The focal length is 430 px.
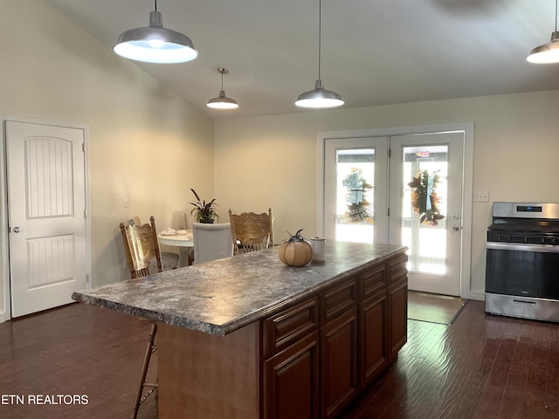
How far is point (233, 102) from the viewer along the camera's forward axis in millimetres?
4359

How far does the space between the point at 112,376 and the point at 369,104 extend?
4083 mm

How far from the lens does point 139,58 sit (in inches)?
90.0

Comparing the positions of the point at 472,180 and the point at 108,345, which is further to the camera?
the point at 472,180

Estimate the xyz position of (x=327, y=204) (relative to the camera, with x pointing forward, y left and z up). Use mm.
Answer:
(5762, -640, 65)

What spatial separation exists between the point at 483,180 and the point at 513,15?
1990 millimetres

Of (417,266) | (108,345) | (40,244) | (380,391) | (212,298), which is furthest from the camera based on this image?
(417,266)

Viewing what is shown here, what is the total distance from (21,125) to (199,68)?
76.2 inches

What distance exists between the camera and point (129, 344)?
3506 millimetres

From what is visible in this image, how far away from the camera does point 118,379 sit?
2.90 m

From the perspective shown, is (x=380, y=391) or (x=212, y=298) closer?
(x=212, y=298)

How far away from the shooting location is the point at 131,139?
5.23 m

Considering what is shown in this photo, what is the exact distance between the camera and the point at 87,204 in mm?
4758

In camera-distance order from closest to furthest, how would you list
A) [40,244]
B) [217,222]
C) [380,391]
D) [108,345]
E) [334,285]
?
1. [334,285]
2. [380,391]
3. [108,345]
4. [40,244]
5. [217,222]

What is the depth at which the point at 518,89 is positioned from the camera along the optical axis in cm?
448

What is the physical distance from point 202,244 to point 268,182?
2.12 meters

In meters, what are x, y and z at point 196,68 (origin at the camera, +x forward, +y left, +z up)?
(4.93, 0.95, 1.62)

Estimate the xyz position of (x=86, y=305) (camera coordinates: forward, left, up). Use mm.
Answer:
(4633, 2092, -1044)

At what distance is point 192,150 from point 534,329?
15.3 feet

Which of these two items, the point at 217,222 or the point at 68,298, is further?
the point at 217,222

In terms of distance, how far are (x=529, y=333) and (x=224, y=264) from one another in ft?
9.66

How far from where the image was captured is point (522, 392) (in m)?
2.72

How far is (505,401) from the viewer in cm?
261
